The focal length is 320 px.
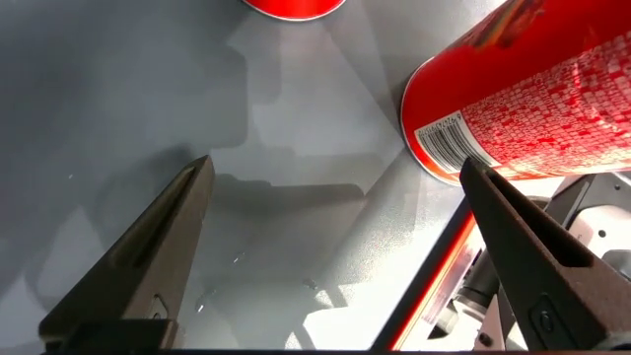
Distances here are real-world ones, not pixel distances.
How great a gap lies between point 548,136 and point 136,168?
0.149 metres

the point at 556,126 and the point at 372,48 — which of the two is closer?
the point at 556,126

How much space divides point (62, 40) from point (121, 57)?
2.3cm

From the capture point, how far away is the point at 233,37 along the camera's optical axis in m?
0.146

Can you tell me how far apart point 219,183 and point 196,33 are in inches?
2.69

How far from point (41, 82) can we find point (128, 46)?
1.43 inches

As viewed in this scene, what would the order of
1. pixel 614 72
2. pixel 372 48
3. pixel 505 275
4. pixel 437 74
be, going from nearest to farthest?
pixel 614 72 → pixel 505 275 → pixel 437 74 → pixel 372 48

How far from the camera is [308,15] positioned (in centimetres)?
15.0

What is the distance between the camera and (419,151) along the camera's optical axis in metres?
0.152

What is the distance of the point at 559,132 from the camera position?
9.4 centimetres

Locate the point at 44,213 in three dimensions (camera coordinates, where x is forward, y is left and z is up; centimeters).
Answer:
(12.6, 10.6, -1.2)

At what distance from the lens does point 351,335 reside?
144mm

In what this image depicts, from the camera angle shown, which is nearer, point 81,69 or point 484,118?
point 484,118

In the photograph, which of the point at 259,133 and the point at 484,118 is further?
the point at 259,133

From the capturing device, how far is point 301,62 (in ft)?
0.493

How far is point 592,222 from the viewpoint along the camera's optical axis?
0.304m

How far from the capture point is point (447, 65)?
0.126m

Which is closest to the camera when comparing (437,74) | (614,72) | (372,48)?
(614,72)

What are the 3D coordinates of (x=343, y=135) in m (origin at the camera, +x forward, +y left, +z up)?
(0.151, -0.014, 0.022)

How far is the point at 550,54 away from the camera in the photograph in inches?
3.34

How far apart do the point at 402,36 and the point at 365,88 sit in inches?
1.35

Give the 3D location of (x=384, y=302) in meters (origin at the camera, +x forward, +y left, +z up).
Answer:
(0.148, -0.032, -0.054)

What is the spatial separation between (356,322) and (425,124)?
9.3 centimetres
